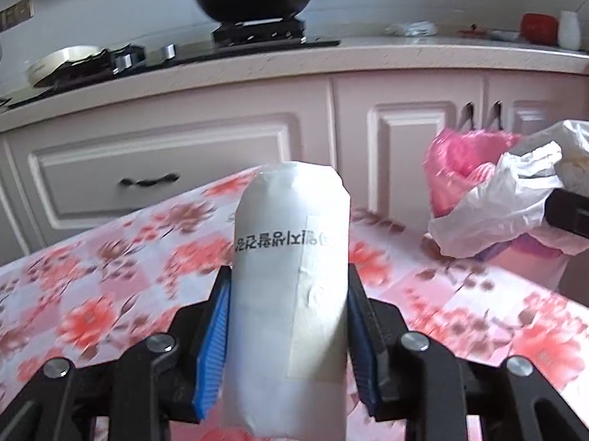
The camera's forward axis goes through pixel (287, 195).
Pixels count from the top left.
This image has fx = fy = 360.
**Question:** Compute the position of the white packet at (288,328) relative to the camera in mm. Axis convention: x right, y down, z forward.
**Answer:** [0, 40, 97]

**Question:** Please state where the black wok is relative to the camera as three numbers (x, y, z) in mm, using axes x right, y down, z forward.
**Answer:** [-57, -419, 713]

